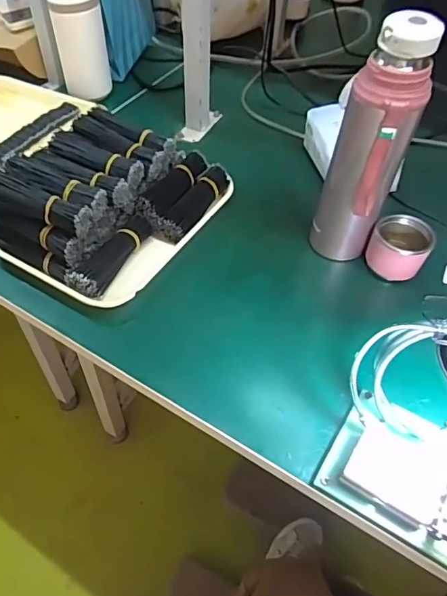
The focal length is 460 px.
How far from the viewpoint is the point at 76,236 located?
0.524m

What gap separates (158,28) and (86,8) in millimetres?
331

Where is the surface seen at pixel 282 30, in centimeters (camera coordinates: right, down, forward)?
(11.3, -52.7, 97.3)

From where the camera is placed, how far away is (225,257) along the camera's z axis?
2.034 ft

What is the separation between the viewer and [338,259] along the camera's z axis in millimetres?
623

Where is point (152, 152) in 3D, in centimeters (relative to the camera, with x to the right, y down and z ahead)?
(-9.2, -18.5, 60.1)

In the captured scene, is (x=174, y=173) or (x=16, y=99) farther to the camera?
(x=16, y=99)

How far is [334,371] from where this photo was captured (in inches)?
20.57

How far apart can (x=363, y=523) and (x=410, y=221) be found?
0.361 meters

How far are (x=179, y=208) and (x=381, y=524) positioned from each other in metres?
0.439

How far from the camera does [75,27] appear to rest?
0.774 meters

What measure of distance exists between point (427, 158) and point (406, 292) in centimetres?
21.8

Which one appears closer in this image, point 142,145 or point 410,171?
point 142,145

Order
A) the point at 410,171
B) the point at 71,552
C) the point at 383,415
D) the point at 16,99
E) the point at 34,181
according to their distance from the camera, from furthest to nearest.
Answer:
the point at 71,552
the point at 16,99
the point at 410,171
the point at 34,181
the point at 383,415

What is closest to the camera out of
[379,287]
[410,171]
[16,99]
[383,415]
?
[383,415]

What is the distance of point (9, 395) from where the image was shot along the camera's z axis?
1.223 meters

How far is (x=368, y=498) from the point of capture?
0.412 meters

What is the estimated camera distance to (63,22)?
0.766 m

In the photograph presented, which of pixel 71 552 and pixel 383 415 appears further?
pixel 71 552

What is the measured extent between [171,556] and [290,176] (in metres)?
0.883

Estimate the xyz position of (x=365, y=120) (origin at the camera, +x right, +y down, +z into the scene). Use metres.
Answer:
(0.139, -0.176, 0.492)

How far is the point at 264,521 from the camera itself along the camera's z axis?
1052 millimetres

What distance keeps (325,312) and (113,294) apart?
0.857 ft
